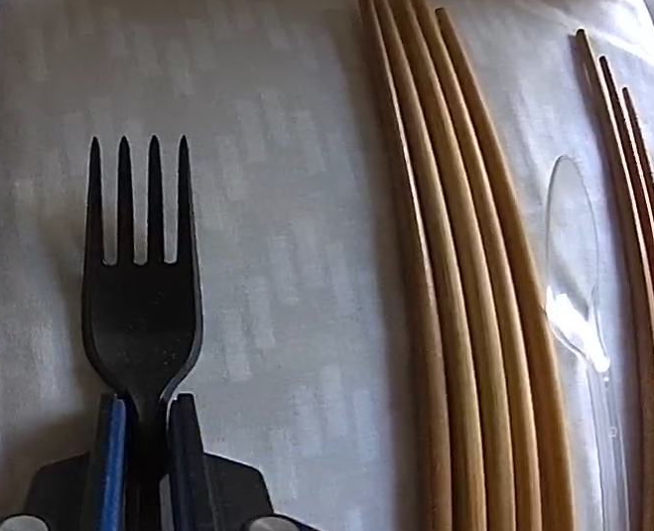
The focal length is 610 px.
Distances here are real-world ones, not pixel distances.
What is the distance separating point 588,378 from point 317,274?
0.088 metres

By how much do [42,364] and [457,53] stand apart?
0.141 metres

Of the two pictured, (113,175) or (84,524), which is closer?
(84,524)

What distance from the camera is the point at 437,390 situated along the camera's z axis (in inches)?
5.71

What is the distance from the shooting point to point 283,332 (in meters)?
0.139

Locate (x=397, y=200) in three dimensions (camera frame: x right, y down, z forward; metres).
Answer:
(0.018, -0.016, 0.155)

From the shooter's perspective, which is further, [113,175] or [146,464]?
[113,175]

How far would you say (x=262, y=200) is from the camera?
0.144 meters

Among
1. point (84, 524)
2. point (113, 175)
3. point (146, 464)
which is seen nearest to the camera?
point (84, 524)

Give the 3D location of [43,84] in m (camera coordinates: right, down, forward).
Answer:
(-0.068, -0.045, 0.134)

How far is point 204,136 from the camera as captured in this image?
144mm

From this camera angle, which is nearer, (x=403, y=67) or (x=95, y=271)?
(x=95, y=271)

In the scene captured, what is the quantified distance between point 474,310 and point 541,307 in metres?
0.022

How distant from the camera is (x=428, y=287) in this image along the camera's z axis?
150 millimetres

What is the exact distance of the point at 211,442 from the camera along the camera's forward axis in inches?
5.07

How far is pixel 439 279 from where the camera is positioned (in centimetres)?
15.2

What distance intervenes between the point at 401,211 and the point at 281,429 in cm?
6.1

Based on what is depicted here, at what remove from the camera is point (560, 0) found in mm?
199

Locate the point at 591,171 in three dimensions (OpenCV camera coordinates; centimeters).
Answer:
(8.7, -2.9, 18.3)

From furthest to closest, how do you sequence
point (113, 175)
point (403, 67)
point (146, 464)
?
point (403, 67)
point (113, 175)
point (146, 464)

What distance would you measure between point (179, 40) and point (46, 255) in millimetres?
66

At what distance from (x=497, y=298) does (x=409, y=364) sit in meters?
0.030

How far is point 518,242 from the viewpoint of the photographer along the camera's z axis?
0.161 m
